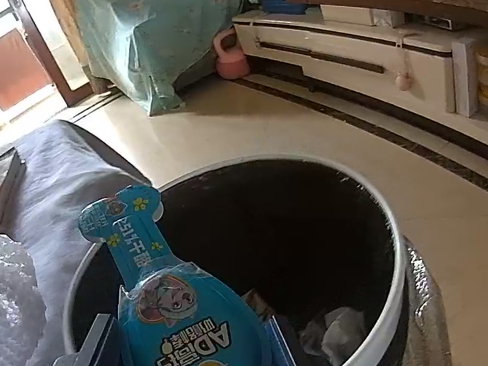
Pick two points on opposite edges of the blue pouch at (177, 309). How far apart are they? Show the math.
Actual size ~ 3.4 cm
Opposite edges: (121, 338), (226, 285)
Apparent size = sqrt((226 - 121)**2 + (338 - 285)**2) = 118 px
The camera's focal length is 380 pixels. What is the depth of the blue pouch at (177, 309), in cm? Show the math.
Distance from the camera = focal length * actual size / apparent size = 380 * 3.4 / 118 = 10.9 cm
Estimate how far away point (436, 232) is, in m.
0.723
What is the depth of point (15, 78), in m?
3.280
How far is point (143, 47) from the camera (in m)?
1.620
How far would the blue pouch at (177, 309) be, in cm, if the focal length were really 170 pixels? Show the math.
Distance from the camera = focal length * actual size / apparent size = 170 * 3.4 / 118 = 4.9 cm
